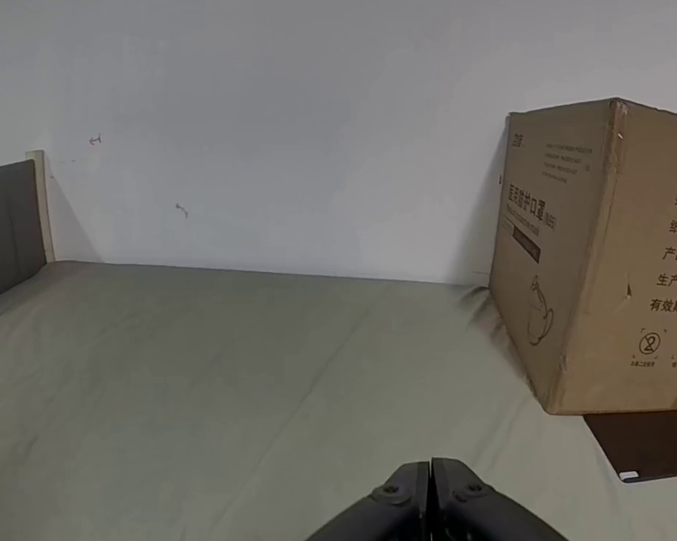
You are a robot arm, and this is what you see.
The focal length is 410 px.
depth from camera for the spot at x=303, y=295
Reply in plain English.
From where the picture was taken, the spot at x=303, y=295 is about 106.1 centimeters away.

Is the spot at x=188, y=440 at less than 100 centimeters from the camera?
Yes

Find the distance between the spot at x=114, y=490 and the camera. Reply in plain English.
Relative to the camera, the spot at x=114, y=490 sits at a depth of 44.4 centimeters.

